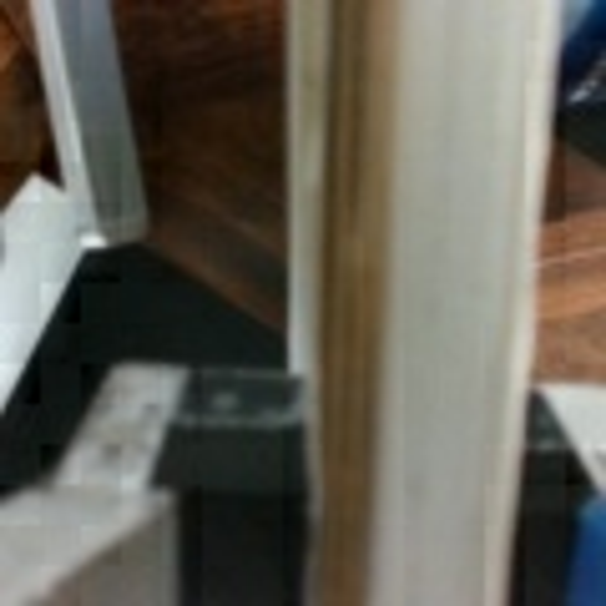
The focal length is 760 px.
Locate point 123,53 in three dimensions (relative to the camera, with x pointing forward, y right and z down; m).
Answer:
(0.391, -0.103, -0.139)

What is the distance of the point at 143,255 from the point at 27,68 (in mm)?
107

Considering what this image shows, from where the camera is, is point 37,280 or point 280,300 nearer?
point 280,300

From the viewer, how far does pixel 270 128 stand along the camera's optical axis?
0.38 metres

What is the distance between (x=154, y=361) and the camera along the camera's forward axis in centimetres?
41.5

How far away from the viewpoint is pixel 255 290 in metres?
0.37

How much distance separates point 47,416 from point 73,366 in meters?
0.03

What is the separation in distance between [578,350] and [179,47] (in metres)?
0.24

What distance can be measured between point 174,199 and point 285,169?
0.199ft

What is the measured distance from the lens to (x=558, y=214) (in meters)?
0.36

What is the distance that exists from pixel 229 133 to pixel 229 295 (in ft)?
0.26

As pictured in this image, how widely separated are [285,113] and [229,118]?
0.096 feet

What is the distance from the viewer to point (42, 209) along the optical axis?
427 millimetres

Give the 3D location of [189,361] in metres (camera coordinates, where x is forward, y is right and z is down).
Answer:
(0.408, -0.074, 0.018)

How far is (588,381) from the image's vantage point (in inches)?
14.09

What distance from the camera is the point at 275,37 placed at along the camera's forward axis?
1.222ft

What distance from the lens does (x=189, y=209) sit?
1.264 feet

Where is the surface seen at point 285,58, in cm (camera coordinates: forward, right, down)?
(37.2, -2.0, -13.0)

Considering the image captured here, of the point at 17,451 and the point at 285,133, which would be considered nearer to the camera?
the point at 285,133

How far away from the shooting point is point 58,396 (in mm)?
434
